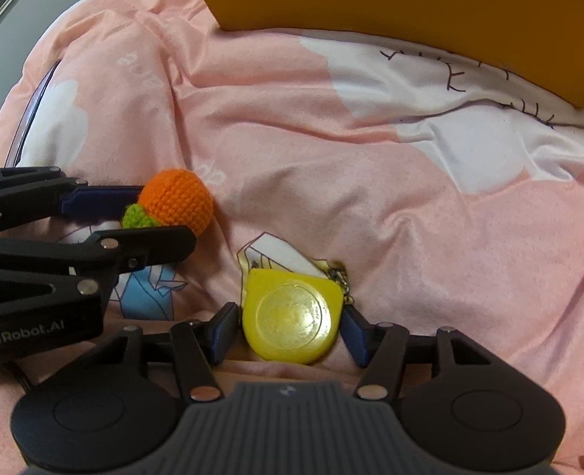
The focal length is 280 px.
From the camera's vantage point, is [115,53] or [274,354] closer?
[274,354]

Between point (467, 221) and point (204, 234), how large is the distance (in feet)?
0.49

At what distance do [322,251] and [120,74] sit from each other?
0.611 ft

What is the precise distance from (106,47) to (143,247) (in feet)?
0.64

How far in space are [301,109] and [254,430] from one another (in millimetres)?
163

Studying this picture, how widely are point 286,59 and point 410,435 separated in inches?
7.66

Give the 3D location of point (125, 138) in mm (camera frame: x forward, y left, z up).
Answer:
(148, 103, 62)

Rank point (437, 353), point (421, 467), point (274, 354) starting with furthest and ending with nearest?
point (274, 354)
point (437, 353)
point (421, 467)

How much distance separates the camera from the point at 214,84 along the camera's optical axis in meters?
0.18

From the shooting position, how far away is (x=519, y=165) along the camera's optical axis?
0.413 feet

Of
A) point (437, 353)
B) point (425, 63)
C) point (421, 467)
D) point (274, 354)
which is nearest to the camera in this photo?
point (421, 467)

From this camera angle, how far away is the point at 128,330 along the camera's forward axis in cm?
8.0

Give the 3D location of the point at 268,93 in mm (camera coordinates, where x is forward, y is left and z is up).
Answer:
(166, 14, 92)

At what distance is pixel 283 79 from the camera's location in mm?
165

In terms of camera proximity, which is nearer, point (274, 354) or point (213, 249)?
point (274, 354)

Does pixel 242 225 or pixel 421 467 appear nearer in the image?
pixel 421 467

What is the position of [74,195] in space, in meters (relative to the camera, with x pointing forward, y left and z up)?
(0.115, 0.113, 0.023)

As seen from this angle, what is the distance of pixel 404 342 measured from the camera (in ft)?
0.27

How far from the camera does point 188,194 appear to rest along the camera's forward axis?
5.36 inches

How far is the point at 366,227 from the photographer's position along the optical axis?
5.29 inches

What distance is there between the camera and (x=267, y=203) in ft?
0.52

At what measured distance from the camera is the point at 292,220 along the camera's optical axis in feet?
0.51

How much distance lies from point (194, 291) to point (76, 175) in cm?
10.4
